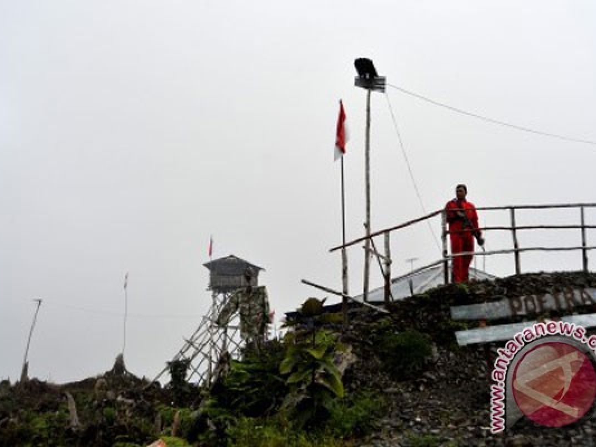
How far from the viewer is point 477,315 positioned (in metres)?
9.74

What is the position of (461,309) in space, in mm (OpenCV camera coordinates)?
(3106, 1647, 10089)

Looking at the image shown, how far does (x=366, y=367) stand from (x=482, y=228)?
4.84 meters

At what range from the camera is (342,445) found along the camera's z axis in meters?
7.99

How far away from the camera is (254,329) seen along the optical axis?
48.9 ft

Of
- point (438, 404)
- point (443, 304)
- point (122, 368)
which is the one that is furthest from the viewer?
point (122, 368)

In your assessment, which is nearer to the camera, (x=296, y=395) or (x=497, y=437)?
(x=497, y=437)

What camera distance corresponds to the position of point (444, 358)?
34.8ft

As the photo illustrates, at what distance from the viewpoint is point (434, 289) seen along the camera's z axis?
12.5 meters

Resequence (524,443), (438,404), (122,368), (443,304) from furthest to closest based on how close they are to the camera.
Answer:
(122,368) → (443,304) → (438,404) → (524,443)

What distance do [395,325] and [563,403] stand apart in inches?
176

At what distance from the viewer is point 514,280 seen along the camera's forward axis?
13.1 meters

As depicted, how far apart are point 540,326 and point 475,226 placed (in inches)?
229

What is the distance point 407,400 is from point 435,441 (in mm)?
1527

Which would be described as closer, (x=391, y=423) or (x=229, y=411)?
(x=391, y=423)

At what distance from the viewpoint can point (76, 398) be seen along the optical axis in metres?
16.8

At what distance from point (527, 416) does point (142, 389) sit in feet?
39.3

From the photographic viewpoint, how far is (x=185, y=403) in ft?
51.0

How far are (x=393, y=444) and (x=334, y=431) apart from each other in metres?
1.01

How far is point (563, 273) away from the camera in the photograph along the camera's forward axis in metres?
14.3

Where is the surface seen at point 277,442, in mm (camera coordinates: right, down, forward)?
(-311, 3364, 8064)

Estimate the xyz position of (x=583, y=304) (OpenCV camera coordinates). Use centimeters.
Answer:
(533, 152, 995)

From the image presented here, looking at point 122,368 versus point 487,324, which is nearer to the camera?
point 487,324
